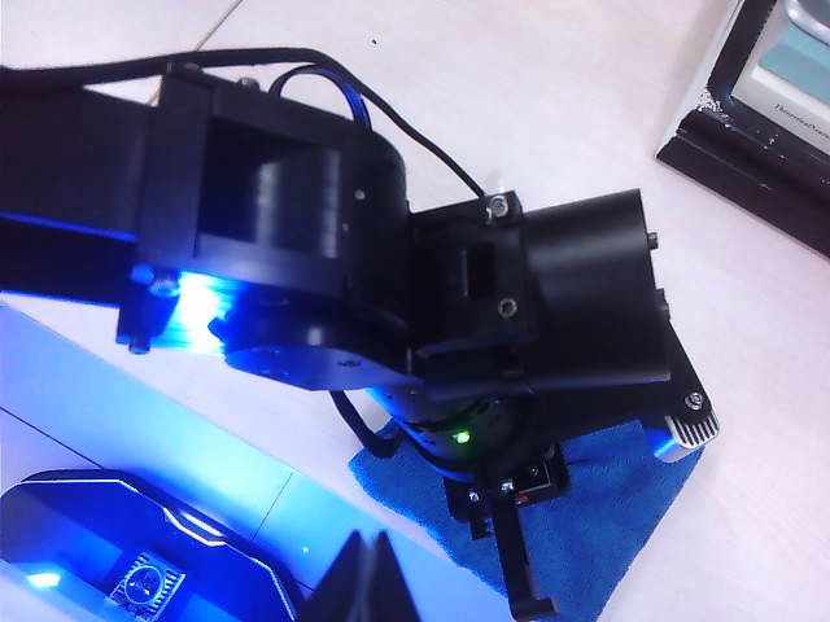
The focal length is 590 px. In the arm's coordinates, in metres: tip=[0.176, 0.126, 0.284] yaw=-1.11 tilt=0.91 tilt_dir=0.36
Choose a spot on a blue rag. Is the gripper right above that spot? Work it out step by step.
Blue rag: pixel (586, 534)
Going straight down, the gripper lands at: (348, 529)
Gap right in the picture ≈ 0.131 m
Gap up in the picture ≈ 0.002 m
Picture right, in the arm's axes = (cos(yaw), sin(yaw)) = (cos(-1.11), sin(-1.11)) = (0.445, -0.896)
Picture up, in the arm's axes = (-sin(yaw), cos(yaw)) = (0.896, 0.445)
Move = gap right × picture right + gap up × picture up = 0.131 × (0.445, -0.896) + 0.002 × (0.896, 0.445) = (0.060, -0.116) m
Target = tip + move = (0.176, 0.126) + (0.060, -0.116) = (0.236, 0.010) m
Length of the move = √(0.060² + (-0.116)²) = 0.131 m
Lined up (within 0.02 m)? 0.131 ≥ 0.02, so no
